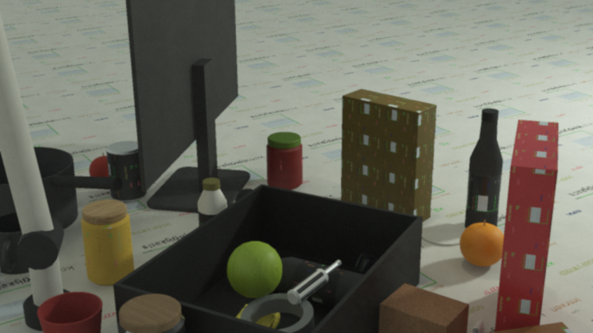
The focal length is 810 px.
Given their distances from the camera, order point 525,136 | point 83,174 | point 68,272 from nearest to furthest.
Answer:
point 525,136, point 68,272, point 83,174

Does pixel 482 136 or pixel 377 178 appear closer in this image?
pixel 482 136

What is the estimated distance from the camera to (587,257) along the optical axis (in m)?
1.42

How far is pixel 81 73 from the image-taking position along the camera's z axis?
103.57 inches

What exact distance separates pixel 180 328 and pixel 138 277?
155mm

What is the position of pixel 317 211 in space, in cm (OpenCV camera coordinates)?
(3.6, 7.7, 138.9)

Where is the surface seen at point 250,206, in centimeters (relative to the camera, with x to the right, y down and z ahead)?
(-8.0, 6.9, 139.9)

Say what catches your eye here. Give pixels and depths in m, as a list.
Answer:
- coaster [442, 234]: 1.506 m
- box [388, 152]: 1.524 m
- jar [284, 160]: 1.682 m
- screwdriver [310, 285]: 1.174 m

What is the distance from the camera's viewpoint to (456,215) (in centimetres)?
159.2

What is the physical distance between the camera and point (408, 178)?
4.956 feet

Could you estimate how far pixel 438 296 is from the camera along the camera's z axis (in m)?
1.19

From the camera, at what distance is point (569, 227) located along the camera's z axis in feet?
5.05

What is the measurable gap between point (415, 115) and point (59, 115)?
3.741 ft

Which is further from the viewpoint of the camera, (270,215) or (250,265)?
(270,215)

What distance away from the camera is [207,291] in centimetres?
131.9

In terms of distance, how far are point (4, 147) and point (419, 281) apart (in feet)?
2.24

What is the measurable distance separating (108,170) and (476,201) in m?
0.73

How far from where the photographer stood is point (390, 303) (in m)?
1.18
